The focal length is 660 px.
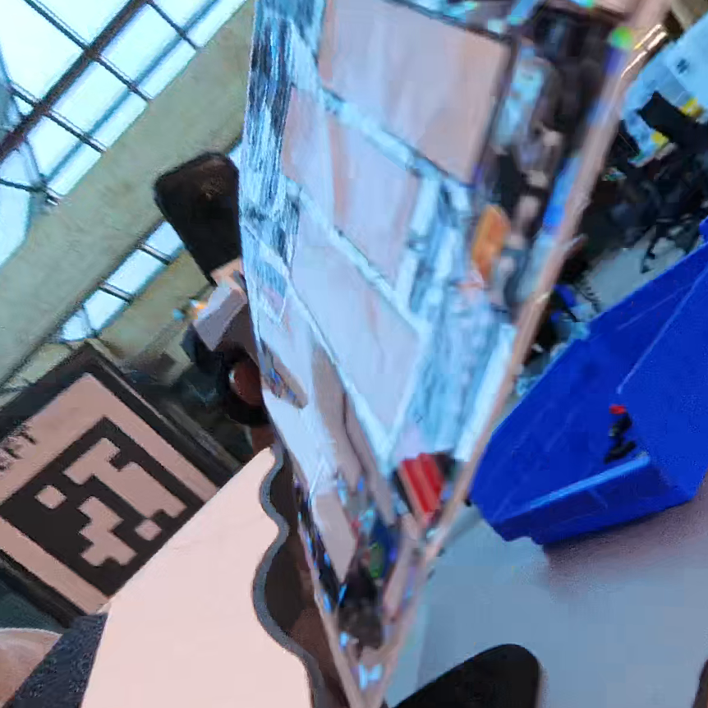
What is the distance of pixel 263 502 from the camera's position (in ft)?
0.372

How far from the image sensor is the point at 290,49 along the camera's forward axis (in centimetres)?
20.3

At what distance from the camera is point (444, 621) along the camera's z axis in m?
0.604

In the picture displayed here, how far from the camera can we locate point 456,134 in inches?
4.39

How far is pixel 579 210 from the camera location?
0.083m
